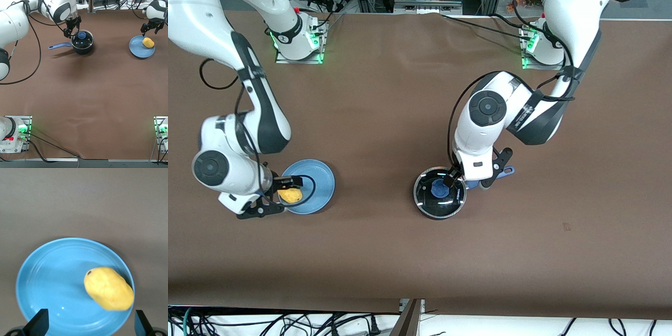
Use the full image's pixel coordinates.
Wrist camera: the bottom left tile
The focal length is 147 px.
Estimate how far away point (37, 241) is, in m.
0.24
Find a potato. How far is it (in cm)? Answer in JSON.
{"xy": [109, 288], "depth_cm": 21.1}
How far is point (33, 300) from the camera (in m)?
0.26
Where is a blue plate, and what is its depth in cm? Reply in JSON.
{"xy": [45, 281], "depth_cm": 25.7}
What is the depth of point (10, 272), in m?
0.26
